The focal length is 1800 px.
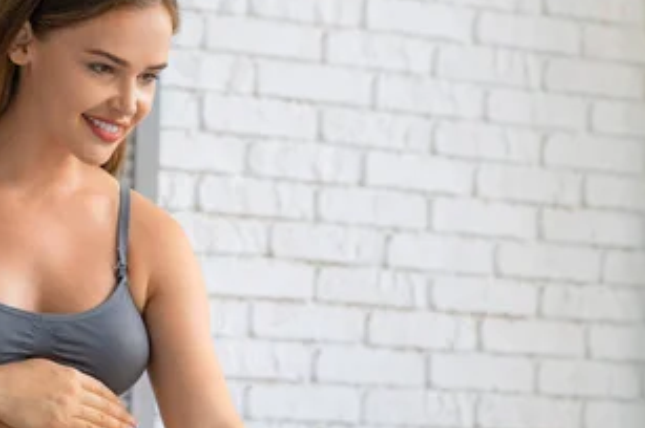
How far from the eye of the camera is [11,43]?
2.21 meters

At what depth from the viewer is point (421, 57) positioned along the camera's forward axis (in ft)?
14.8

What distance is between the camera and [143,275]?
2.25 m

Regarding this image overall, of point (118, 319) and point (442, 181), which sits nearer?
point (118, 319)

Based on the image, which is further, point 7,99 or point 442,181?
point 442,181

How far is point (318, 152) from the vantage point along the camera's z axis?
4.39 meters

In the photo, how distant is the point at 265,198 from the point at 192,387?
2105 millimetres

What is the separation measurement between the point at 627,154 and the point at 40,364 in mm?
2949

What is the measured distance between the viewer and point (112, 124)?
7.20ft

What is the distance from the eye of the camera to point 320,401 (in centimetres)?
432

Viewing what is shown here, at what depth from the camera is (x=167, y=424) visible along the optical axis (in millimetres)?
2255

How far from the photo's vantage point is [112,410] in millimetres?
2068

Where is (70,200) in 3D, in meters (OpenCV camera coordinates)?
(-0.32, -0.02, 2.25)

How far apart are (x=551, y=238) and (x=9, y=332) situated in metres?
2.74

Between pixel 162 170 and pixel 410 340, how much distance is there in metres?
0.75

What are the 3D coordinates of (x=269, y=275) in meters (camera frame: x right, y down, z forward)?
(-0.13, 0.15, 4.30)

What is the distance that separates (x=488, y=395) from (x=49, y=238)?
8.12 ft

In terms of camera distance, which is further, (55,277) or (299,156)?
(299,156)

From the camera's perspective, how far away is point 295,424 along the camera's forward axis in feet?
14.1

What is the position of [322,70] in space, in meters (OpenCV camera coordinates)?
(0.00, -0.35, 4.41)

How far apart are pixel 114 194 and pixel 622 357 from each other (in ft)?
8.50
